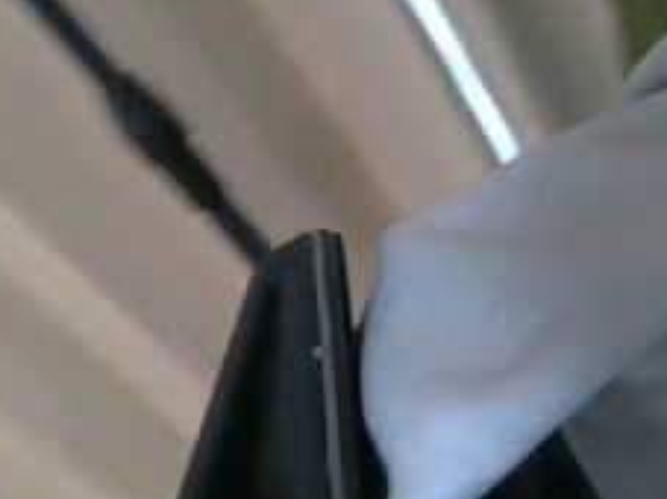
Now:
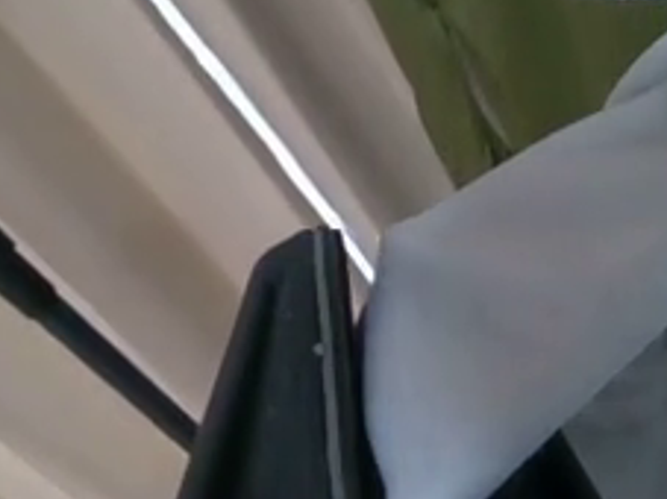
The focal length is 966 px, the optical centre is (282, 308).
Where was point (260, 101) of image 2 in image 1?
[448, 4]
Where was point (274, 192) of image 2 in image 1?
[442, 102]
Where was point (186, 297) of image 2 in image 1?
[339, 204]
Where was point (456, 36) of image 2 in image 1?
out of view
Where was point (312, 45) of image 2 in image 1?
out of view
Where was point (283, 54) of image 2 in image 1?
out of view
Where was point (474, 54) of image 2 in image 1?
out of view
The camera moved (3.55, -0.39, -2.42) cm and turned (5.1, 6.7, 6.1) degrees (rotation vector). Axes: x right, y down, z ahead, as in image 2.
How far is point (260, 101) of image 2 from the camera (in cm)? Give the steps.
In image 1: (448, 4)
Lens distortion: small
With the camera's turn undone = (448, 4) rotated by (-5.1, -6.7, -6.1) degrees = (304, 90)
Disparity in x = 304 - 260 = 44 px
Pixels from centre = 304 - 282 = 22 px
Depth = (focal length * move right - pixels from centre * move ahead) / disparity = (966 * 3.55 - 22 * (-2.42)) / 44 = (3429.3 - (-53.24)) / 44 = 3482.54 / 44 = 79.1 cm
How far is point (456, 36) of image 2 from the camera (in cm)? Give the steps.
In image 1: out of view, so can't triangulate
Depth: about 65.4 cm
